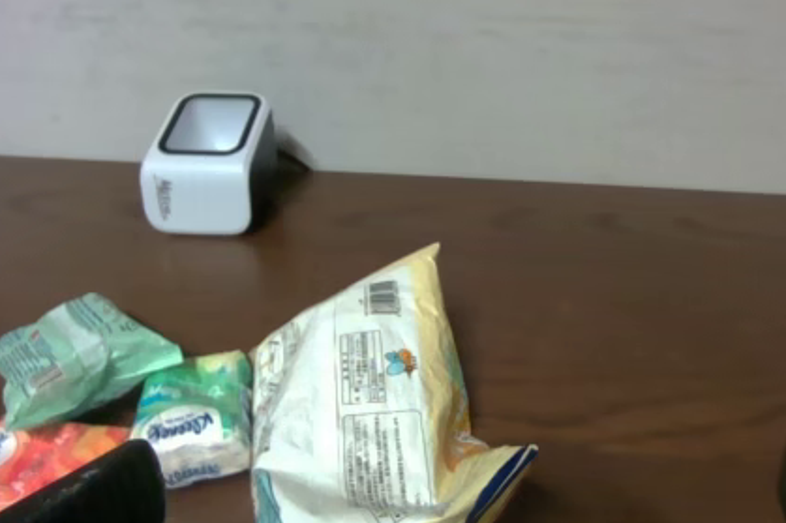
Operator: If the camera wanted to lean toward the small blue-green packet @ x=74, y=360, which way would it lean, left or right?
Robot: left
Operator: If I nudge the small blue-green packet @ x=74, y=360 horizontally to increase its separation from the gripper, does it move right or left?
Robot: left
